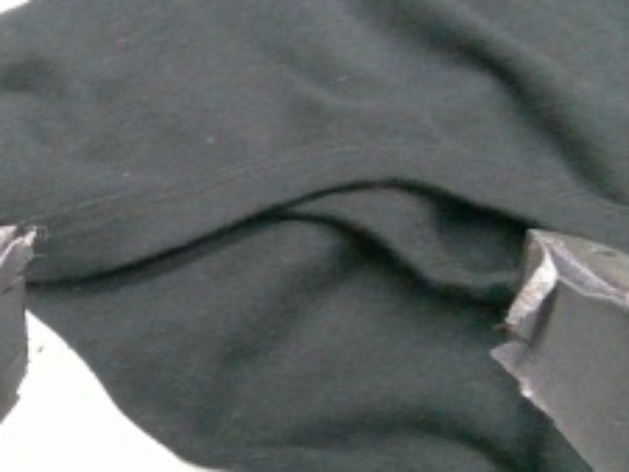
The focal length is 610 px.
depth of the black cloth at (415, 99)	7.6 in.
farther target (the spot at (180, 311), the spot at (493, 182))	The spot at (493, 182).
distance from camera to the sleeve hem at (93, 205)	6.0 in.
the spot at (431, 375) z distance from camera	5.6 in.
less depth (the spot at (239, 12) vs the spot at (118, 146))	The spot at (118, 146).
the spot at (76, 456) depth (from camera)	5.2 in.
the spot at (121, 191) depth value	6.2 in.
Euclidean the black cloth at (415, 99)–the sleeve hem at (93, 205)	4.0 in.
